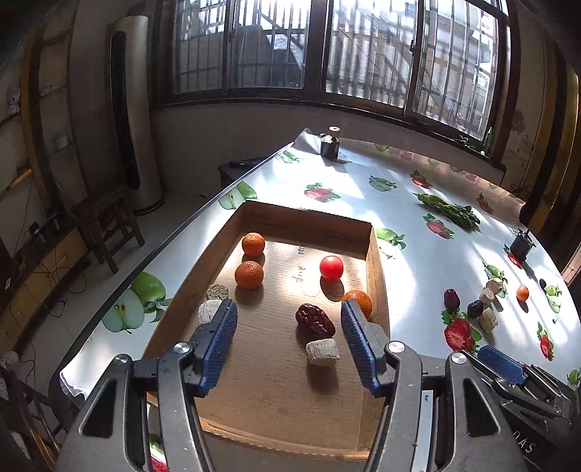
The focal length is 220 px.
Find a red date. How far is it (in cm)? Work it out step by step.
Pixel: (311, 318)
Opposite edges: (309, 331), (323, 310)
Apparent size = √((323 - 309)² + (331 - 310)²) = 25 px
Real size ≈ 2.4 cm
Distance from the camera = focal length × real size / apparent size = 220 × 2.4 / 25 = 21.1 cm
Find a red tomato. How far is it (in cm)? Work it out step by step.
Pixel: (331, 266)
Opposite edges: (331, 256), (331, 281)
Apparent size = 281 - 256 = 25 px
Real size ≈ 3.0 cm
Distance from the camera = focal length × real size / apparent size = 220 × 3.0 / 25 = 26.4 cm
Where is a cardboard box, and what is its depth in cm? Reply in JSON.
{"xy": [283, 403], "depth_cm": 16.1}
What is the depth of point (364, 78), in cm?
104.8
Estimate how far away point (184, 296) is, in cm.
21.3
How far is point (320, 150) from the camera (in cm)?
66.6
